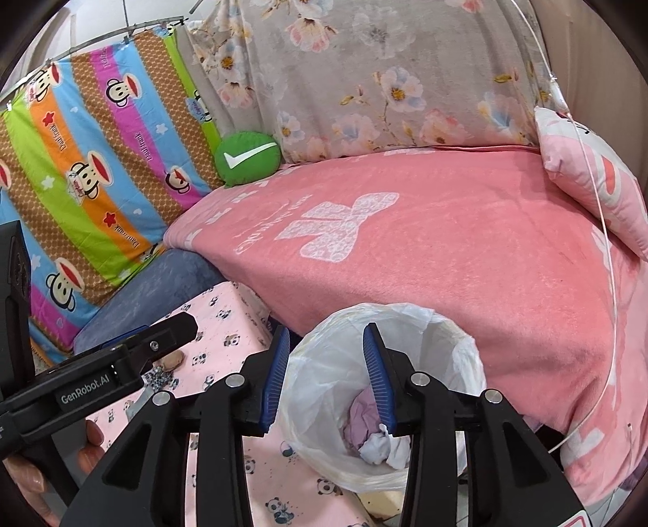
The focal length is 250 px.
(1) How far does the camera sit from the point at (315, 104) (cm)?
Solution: Somewhere near 85.6 cm.
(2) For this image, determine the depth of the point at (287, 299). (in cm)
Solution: Maybe 53.0 cm.
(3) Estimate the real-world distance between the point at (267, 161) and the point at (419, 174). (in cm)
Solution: Somewhere around 82.1 cm.
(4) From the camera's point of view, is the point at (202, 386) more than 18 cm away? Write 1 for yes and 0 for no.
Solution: 1
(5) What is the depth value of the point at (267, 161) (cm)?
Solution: About 115.3 cm from the camera.
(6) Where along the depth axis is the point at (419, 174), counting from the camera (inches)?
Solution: Maybe 24.0 in.
